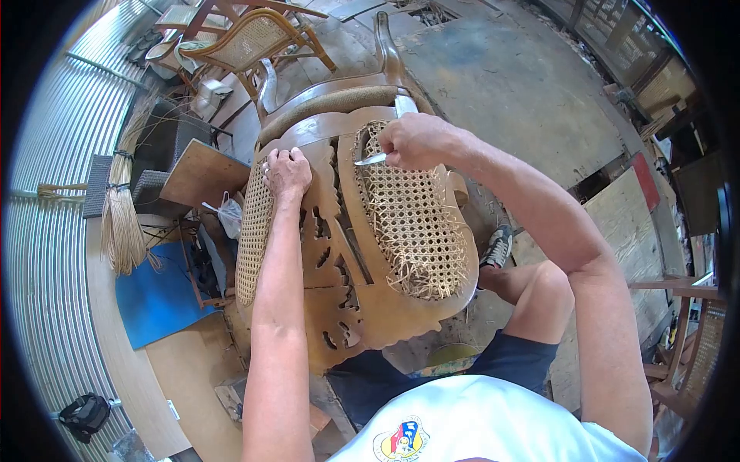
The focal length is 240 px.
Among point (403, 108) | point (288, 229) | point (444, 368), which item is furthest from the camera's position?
point (444, 368)

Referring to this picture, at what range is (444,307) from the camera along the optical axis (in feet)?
1.28

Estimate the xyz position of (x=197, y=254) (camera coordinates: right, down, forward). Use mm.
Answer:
(-953, 62, 1054)

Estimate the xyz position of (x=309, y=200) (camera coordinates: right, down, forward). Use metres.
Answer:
(-0.119, -0.082, 0.447)

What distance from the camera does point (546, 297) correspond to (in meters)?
0.36

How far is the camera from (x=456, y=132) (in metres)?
0.24

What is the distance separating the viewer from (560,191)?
0.20 m

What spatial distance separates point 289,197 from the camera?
39.5 cm

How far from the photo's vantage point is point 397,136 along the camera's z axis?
0.920 ft

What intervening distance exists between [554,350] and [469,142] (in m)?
0.46

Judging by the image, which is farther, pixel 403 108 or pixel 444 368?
pixel 444 368

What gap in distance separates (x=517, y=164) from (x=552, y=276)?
0.28 m

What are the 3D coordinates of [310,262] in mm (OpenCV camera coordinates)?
(-112, 36, 428)

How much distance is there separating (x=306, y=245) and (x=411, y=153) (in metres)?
0.26

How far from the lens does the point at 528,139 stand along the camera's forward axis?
80.4cm

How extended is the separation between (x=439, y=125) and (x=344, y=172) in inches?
8.89

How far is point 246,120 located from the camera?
1.22m

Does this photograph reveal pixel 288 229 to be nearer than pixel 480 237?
Yes

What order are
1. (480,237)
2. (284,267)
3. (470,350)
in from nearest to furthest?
(284,267) < (470,350) < (480,237)

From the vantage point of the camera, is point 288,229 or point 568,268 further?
point 288,229

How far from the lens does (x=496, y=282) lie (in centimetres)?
61.7

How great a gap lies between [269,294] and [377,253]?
0.634 feet

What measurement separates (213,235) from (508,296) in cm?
141.9
